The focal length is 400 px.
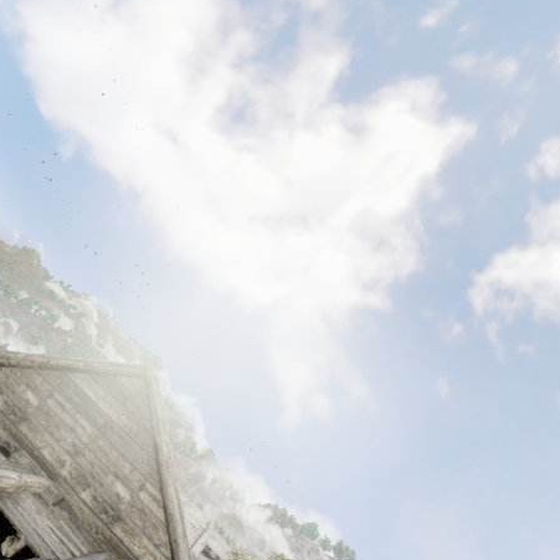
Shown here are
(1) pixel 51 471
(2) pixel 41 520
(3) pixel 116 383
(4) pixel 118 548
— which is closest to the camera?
(2) pixel 41 520

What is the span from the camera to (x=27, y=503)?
20.6 feet

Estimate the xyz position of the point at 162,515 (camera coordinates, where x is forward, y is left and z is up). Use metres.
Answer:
(7.76, 2.36, -4.65)

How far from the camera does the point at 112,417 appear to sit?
8.70 m

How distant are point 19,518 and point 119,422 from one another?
303 centimetres

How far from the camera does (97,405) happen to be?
8.80m

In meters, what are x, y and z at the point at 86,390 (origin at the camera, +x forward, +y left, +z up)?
(8.95, 4.56, -2.59)

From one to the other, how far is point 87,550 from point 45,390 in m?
3.52

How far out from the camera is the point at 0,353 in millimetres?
8911

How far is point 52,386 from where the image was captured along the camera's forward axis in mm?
8837

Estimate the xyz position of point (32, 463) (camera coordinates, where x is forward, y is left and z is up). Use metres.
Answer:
(7.51, 4.92, -3.65)

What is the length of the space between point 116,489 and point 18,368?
3775 mm

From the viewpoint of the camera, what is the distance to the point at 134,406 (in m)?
8.96

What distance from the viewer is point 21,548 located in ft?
17.4

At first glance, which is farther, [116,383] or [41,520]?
[116,383]

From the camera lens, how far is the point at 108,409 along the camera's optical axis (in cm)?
880

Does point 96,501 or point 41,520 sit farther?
point 96,501

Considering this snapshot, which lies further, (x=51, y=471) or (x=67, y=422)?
(x=67, y=422)

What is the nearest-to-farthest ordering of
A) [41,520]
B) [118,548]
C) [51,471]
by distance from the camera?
[41,520] → [118,548] → [51,471]

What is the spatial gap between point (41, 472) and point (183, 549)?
3.12 metres

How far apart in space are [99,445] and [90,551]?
1.93 m

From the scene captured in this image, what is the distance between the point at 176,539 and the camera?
754 centimetres

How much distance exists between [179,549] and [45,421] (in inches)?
153
